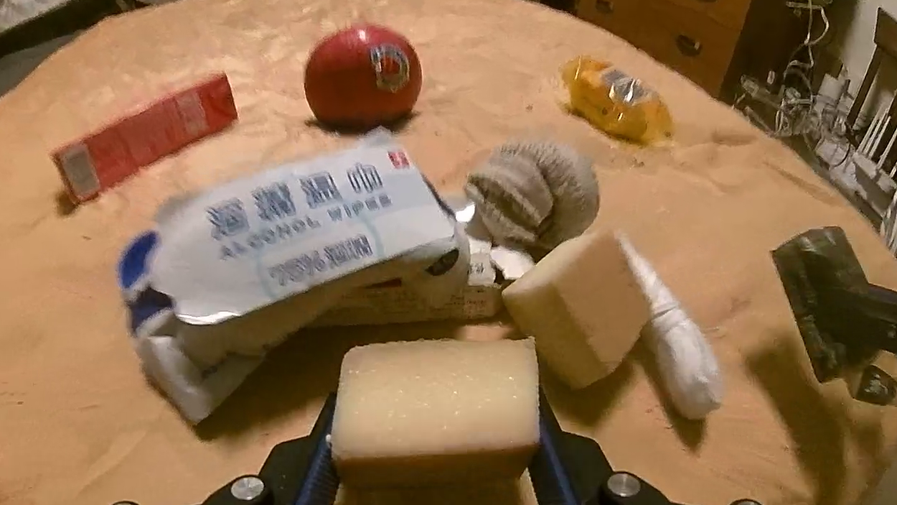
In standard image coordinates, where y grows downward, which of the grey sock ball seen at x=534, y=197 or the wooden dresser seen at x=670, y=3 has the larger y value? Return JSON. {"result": "the grey sock ball"}
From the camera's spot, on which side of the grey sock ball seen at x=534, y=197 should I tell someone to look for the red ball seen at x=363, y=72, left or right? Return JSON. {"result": "left"}
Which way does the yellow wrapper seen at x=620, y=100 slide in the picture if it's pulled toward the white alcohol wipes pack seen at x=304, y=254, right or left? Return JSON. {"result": "left"}
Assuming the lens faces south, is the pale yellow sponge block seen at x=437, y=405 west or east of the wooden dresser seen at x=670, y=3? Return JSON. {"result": "east"}
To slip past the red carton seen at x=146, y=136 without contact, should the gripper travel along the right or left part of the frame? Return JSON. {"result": "right"}
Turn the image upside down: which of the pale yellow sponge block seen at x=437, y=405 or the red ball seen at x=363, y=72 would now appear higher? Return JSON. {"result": "the pale yellow sponge block"}
